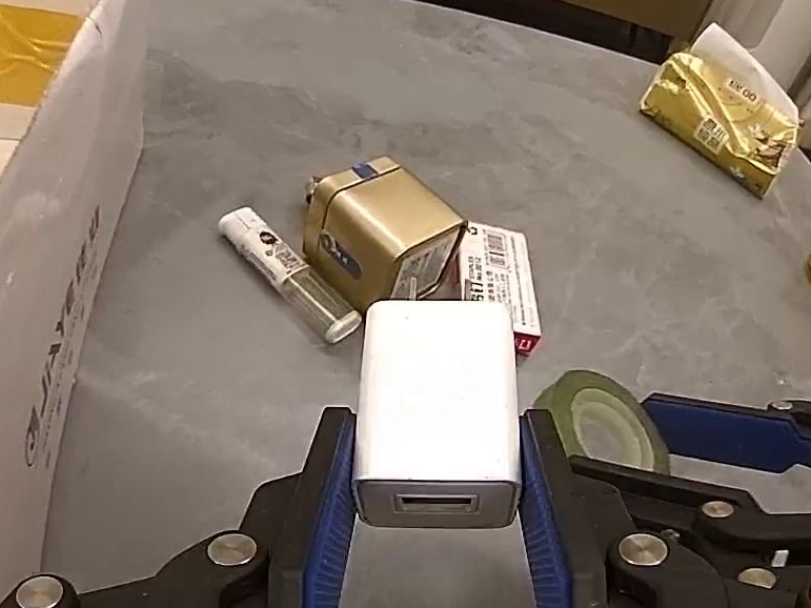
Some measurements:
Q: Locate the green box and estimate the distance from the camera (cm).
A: The camera can't see the green box from here.
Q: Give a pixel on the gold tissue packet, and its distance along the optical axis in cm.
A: <726, 115>, 49.3 centimeters
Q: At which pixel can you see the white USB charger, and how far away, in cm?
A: <437, 404>, 11.5 centimeters
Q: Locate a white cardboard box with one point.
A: <16, 283>
